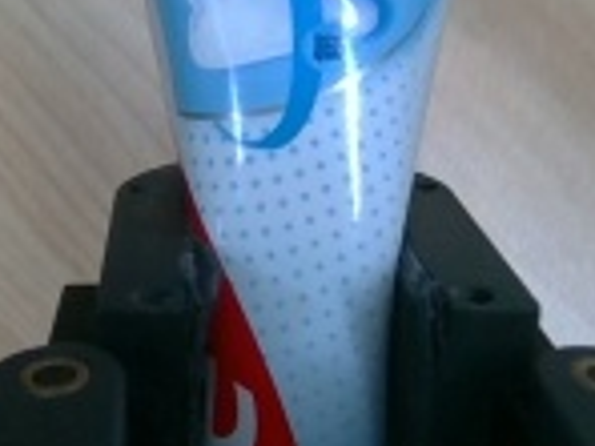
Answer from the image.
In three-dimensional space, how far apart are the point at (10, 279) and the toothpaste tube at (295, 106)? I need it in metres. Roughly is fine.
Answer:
~0.15 m
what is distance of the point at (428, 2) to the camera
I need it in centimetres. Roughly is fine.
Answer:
It's roughly 8 cm from the lens.
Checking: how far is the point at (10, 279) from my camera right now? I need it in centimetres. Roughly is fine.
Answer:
The depth is 21 cm.
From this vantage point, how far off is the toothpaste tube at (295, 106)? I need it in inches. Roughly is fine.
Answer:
The depth is 3 in.
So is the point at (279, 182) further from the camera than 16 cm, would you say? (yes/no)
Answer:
No
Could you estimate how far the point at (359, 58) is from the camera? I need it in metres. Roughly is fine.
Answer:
About 0.08 m.
